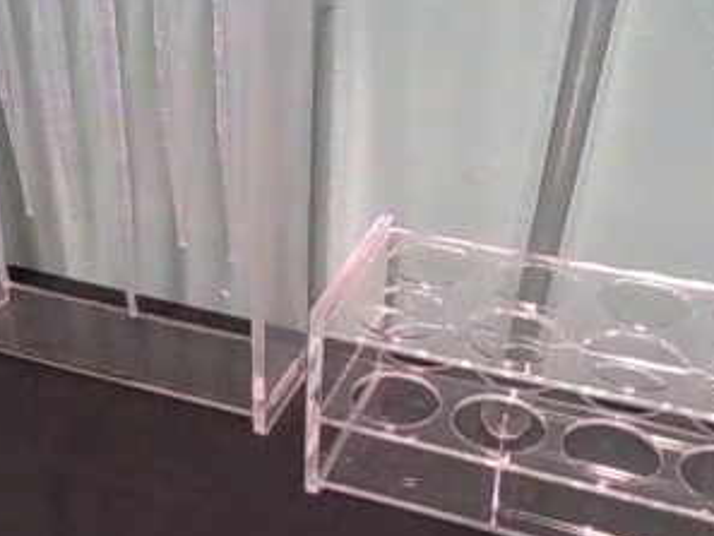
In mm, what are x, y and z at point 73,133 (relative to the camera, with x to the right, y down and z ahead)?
(-122, -58, 401)

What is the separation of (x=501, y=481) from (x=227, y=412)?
10.6cm

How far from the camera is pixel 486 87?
343mm

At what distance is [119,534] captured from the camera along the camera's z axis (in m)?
0.301

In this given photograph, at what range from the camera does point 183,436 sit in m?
0.348

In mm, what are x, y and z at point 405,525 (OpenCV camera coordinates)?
(16, 86, 314)

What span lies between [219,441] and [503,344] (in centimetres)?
11.1

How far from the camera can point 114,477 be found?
325 mm

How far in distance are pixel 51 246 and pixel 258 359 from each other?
15.0 centimetres

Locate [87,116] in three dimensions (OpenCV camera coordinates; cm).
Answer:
(-11.3, -6.4, 39.3)

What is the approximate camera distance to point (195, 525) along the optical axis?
308 mm

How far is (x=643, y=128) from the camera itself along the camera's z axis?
0.333 m

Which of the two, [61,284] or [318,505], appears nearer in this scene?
[318,505]

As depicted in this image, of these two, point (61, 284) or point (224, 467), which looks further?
point (61, 284)

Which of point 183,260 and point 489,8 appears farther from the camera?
point 183,260

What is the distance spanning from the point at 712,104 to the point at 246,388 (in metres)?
0.191

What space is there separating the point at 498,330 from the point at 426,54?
4.06 inches

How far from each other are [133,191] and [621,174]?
0.197m

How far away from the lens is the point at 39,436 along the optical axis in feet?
1.124

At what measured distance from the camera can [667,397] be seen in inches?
13.57

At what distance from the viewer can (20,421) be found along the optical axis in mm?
349
